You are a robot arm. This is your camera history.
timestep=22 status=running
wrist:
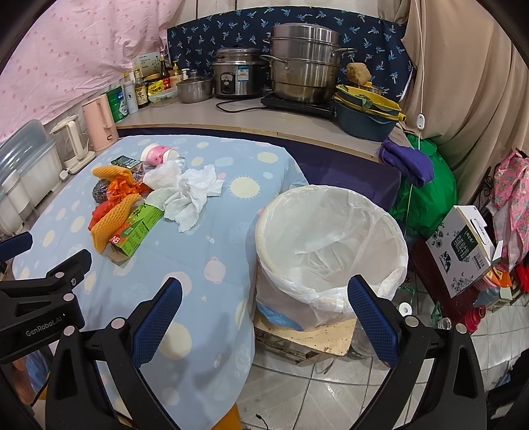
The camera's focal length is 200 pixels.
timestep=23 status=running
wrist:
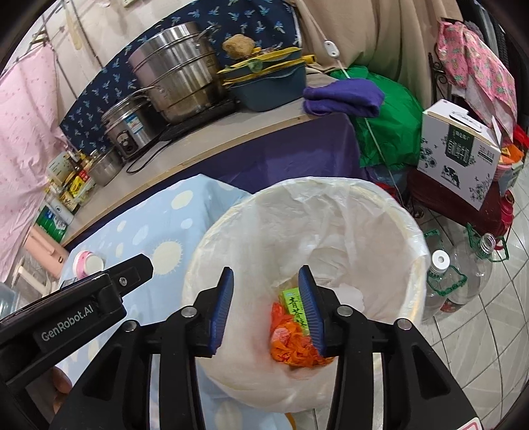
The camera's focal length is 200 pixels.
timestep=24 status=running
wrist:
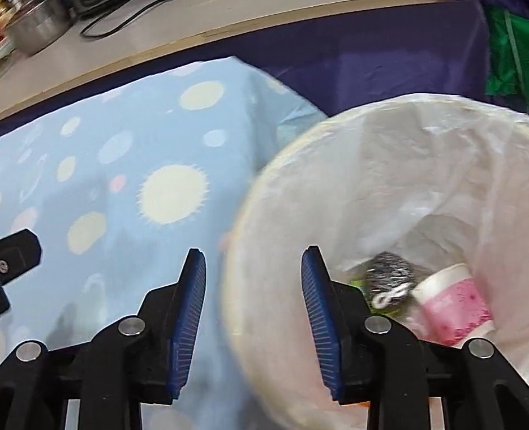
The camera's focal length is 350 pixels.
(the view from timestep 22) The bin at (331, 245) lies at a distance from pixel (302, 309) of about 234 mm.
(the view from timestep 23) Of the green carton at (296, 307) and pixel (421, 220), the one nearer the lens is the green carton at (296, 307).
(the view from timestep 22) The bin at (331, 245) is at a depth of 466 mm.
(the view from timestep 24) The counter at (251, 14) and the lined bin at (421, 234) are 336 mm apart.
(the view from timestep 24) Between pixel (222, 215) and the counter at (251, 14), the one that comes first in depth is pixel (222, 215).
